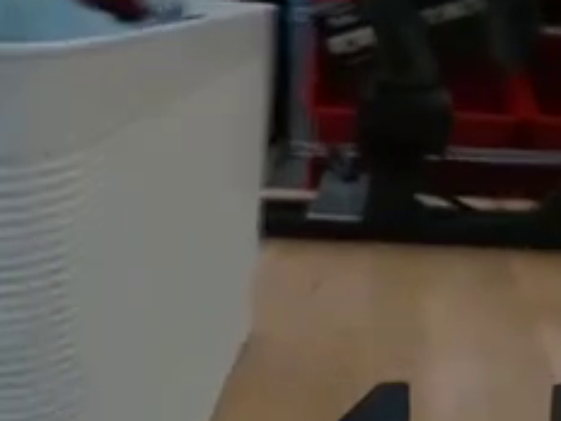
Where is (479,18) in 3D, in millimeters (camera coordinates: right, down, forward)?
(128, -123, 499)

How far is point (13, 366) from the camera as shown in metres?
0.214

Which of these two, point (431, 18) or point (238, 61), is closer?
point (238, 61)

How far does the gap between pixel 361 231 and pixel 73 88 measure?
54.2cm

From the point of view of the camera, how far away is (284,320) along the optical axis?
22.14 inches

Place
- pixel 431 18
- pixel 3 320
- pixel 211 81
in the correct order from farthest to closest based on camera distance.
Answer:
pixel 431 18 > pixel 211 81 > pixel 3 320

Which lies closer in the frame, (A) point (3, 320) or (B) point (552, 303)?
(A) point (3, 320)

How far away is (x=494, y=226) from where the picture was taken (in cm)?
73.0

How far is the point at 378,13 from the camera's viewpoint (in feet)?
1.637

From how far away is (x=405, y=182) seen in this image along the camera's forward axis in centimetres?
73.2

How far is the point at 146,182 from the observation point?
11.02 inches

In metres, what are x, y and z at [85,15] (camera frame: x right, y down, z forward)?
(-0.060, -0.061, 0.270)

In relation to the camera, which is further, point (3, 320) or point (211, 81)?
point (211, 81)

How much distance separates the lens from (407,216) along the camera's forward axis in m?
0.736

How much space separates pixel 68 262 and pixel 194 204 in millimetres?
131

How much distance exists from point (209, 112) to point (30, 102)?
158mm

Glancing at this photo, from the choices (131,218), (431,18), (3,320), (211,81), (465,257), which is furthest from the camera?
(465,257)

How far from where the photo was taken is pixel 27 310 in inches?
8.34

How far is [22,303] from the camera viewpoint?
0.690 ft

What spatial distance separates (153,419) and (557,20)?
0.358 m

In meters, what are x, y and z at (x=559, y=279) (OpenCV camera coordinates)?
(0.237, 0.058, 0.638)

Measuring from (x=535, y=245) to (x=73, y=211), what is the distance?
0.585m

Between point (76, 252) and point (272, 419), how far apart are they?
0.238m
